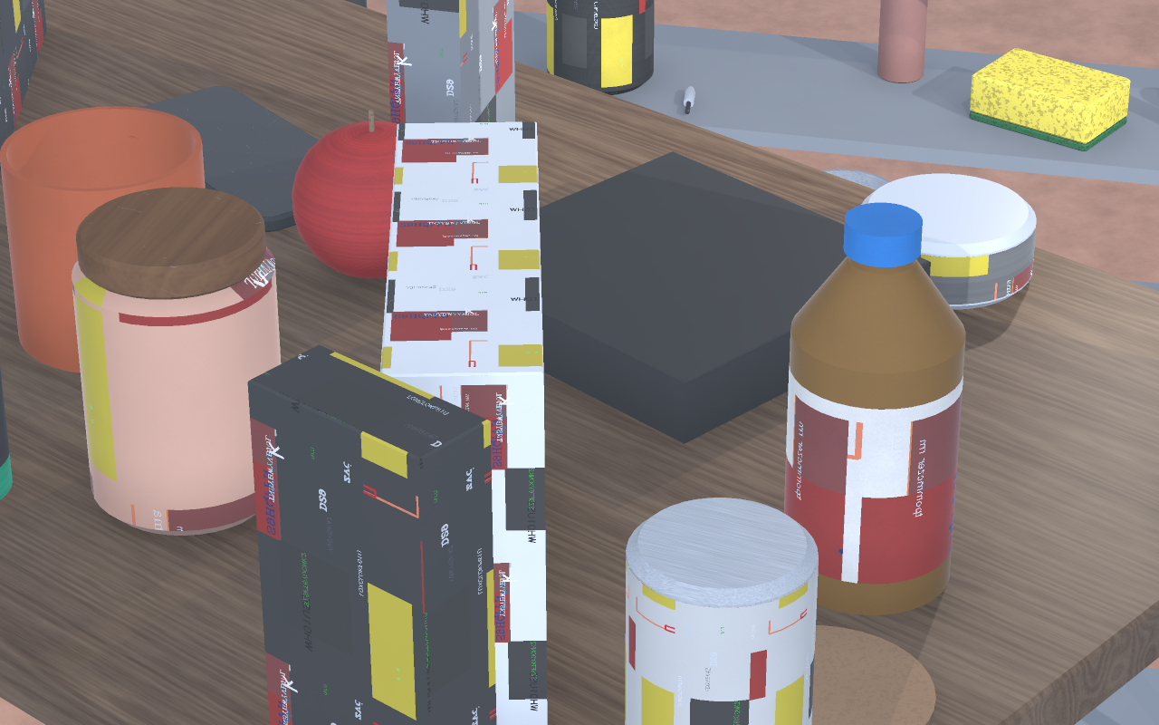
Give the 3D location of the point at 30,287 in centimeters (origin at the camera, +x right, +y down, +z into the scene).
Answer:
(-25.1, -3.4, 138.6)

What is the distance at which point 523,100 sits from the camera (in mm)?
1659

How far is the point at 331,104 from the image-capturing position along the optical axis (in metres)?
1.655

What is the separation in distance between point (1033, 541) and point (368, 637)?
34.3 cm

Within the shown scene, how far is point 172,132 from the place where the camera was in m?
1.419

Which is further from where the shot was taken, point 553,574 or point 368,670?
point 553,574

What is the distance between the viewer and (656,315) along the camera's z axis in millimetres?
1373

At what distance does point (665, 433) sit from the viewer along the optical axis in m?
1.343

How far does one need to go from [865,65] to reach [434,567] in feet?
5.139

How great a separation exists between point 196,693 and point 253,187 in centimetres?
43.2

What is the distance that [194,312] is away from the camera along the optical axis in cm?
121.7

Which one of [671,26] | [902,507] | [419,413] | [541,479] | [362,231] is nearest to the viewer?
[419,413]

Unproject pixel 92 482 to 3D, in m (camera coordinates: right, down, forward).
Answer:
(-0.206, 0.051, 1.283)

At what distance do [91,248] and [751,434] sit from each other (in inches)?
12.12

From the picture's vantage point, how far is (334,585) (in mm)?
1048

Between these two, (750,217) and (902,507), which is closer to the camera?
(902,507)

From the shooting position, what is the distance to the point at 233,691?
117.4 cm
